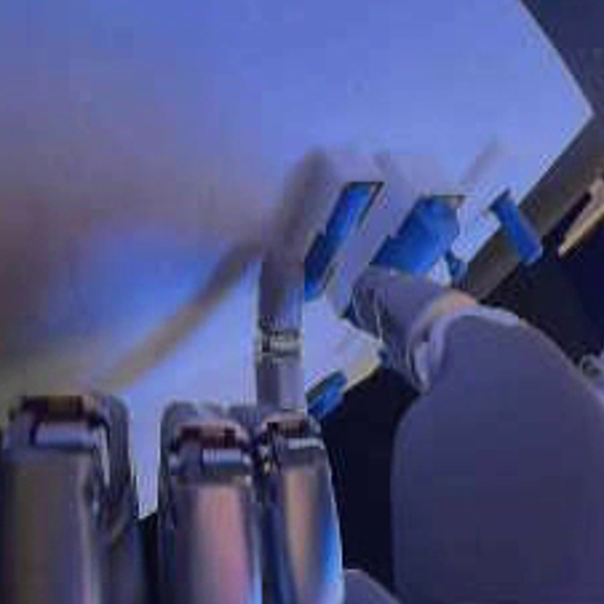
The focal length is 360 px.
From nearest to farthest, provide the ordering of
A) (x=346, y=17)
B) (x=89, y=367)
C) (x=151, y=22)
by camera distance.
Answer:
(x=151, y=22)
(x=346, y=17)
(x=89, y=367)

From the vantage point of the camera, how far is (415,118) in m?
0.123

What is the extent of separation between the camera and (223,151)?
0.090 meters

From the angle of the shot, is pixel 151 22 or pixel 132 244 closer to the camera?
pixel 151 22

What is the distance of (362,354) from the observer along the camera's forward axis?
35.3 centimetres

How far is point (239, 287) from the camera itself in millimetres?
138

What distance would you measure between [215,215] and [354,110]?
0.048m

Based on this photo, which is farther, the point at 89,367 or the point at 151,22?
the point at 89,367

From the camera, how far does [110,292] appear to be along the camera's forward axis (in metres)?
0.098

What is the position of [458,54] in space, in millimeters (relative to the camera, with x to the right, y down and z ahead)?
(51, -70, 107)

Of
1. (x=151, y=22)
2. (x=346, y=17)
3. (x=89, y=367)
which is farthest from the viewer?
(x=89, y=367)

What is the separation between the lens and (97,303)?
0.317 ft

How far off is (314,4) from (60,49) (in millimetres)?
52

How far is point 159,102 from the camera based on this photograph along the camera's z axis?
70 mm

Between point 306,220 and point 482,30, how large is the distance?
0.083m

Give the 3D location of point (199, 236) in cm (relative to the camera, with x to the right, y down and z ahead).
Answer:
(-3.1, -1.6, 10.6)

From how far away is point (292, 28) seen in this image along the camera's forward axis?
0.075 m

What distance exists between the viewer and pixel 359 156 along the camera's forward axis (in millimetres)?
121

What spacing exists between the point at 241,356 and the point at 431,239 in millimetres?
104

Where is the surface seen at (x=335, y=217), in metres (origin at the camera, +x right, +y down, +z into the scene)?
(0.011, -0.022, 0.116)

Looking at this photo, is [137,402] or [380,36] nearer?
[380,36]

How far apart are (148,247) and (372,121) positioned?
76mm

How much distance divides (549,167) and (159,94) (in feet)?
1.050
